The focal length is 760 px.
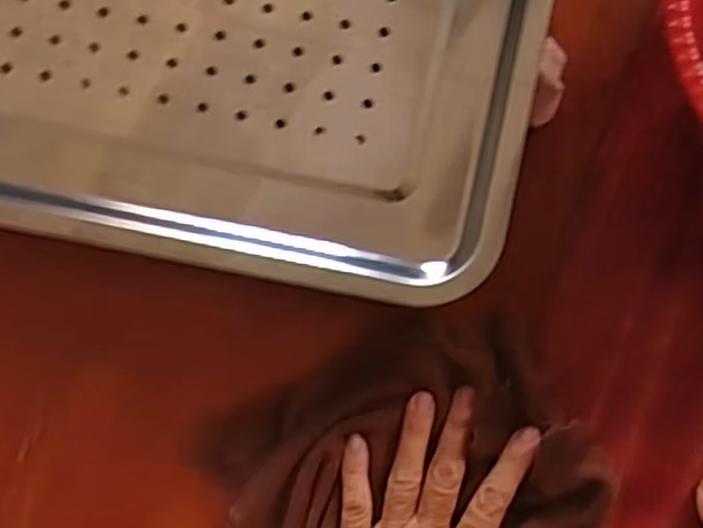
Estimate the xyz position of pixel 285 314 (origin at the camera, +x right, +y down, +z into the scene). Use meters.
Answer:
(-0.031, 0.029, 0.423)

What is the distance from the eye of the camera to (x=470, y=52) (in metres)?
0.41

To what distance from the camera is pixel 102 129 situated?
43.9 centimetres

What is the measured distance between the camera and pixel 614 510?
388mm

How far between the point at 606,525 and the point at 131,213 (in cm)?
30.3

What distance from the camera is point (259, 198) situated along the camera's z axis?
428 mm

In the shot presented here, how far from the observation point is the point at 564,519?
382 mm

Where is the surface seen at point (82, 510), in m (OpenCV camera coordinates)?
(-0.141, 0.136, 0.440)

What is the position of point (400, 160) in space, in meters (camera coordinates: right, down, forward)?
(0.029, -0.053, 0.412)

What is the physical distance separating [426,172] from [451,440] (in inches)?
5.61

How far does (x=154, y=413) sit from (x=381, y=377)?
124 mm

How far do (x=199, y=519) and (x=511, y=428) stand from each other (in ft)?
0.57

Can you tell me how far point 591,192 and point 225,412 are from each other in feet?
0.78

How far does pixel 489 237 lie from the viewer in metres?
0.38

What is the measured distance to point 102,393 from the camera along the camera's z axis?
1.470 ft

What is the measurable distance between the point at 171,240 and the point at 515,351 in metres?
0.19

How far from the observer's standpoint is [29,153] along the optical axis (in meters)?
0.45

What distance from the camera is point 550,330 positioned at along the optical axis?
40.6 cm
